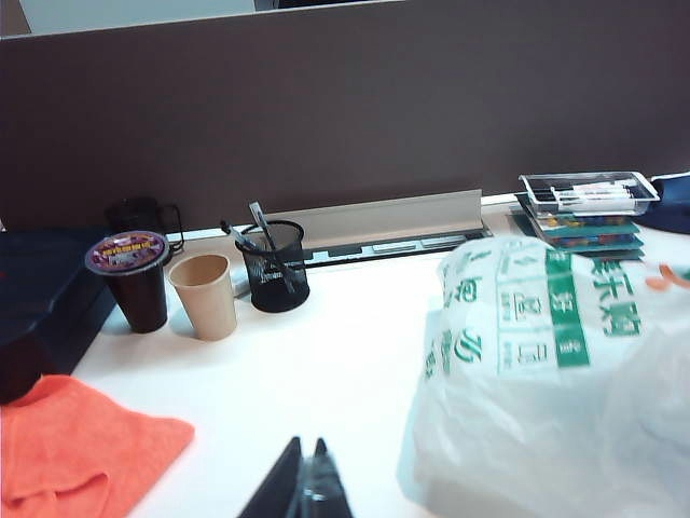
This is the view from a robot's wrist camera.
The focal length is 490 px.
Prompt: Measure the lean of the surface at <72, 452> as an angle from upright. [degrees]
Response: ~84 deg

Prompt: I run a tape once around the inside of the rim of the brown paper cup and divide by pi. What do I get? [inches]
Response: ~3 inches

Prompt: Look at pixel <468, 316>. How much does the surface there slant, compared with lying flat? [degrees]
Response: ~16 deg

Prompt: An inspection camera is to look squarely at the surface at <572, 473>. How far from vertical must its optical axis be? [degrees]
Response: ~65 deg

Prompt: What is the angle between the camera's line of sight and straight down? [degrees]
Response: ~58 deg

